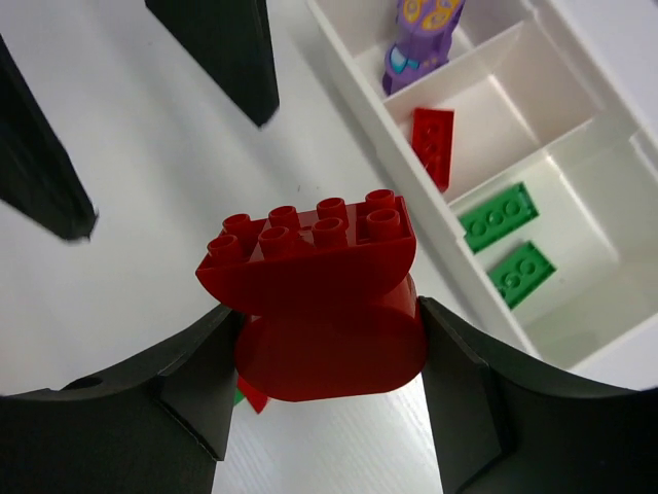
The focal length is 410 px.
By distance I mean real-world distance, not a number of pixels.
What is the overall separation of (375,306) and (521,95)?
297 millimetres

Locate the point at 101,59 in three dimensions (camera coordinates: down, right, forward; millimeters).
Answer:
(-179, -219, 372)

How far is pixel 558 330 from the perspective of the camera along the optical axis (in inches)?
11.37

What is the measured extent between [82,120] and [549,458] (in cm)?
43.0

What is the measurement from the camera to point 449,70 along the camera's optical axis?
0.295 m

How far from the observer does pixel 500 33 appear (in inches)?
11.35

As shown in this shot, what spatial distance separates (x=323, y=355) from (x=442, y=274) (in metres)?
0.224

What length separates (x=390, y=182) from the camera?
345mm

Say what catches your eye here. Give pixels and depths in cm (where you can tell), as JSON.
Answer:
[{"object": "red lego", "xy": [319, 288], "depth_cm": 11.7}, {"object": "red plate", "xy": [433, 143], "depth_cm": 32.4}, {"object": "white tray", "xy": [406, 138]}]

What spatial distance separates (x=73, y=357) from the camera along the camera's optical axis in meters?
0.336

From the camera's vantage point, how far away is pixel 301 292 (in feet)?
0.387

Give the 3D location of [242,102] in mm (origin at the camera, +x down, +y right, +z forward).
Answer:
(-58, -37, 157)

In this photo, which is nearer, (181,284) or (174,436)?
(174,436)

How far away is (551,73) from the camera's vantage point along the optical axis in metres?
0.293

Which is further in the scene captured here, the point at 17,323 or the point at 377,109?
the point at 17,323

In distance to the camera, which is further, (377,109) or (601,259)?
(601,259)

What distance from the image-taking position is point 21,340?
340 mm

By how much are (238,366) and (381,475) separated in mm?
238
